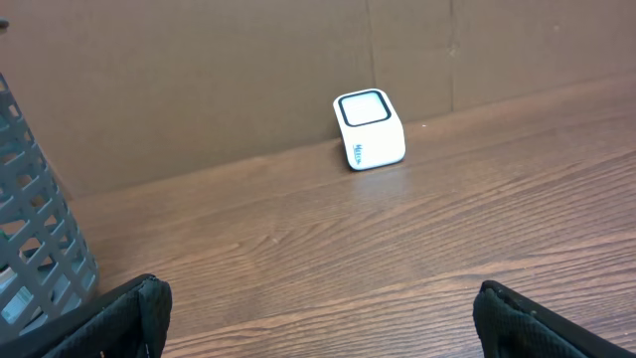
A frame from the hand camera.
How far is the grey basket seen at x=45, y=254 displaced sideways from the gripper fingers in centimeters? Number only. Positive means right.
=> -22.6
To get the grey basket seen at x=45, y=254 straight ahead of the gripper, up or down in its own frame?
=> down
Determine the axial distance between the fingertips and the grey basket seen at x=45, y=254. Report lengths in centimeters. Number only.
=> 13.9
